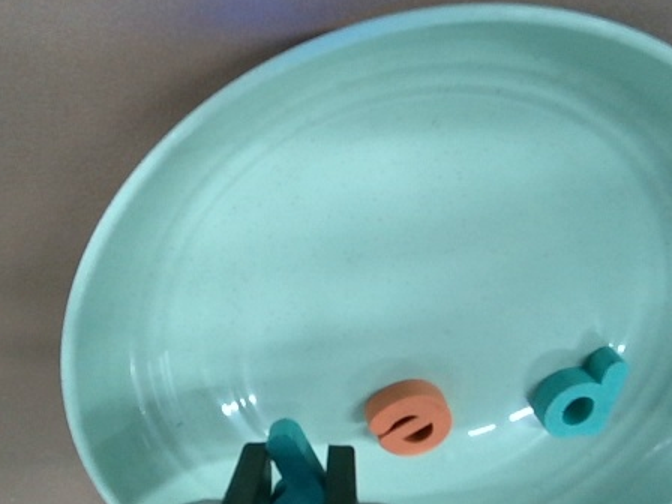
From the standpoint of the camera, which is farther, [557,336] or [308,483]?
[557,336]

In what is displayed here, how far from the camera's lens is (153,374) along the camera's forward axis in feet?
0.538

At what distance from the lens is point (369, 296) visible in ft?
0.550

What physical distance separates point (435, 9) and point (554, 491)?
17.2cm

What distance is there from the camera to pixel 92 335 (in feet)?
0.461

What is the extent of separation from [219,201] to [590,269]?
0.109 metres

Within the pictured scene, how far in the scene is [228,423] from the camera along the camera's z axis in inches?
7.11

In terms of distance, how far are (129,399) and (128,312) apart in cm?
2.9

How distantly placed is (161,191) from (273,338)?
0.193 ft

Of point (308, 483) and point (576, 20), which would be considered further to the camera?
point (308, 483)

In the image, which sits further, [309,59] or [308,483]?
[308,483]

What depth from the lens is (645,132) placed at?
148 mm

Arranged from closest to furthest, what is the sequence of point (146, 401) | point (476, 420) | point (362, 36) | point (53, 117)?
1. point (362, 36)
2. point (53, 117)
3. point (146, 401)
4. point (476, 420)

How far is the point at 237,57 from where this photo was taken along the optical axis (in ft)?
0.456

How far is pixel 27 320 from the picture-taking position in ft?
0.542

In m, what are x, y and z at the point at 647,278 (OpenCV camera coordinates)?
(0.094, 0.008, 0.174)

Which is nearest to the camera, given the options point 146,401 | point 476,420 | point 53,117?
point 53,117

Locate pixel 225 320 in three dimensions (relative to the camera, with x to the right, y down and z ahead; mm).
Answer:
(-31, 20, 165)

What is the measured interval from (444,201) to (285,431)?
0.245 feet

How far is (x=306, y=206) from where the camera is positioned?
0.502ft

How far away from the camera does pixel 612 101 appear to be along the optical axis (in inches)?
5.64

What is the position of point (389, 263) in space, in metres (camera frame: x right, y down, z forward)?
(0.015, 0.003, 0.164)

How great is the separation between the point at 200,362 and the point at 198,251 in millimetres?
37
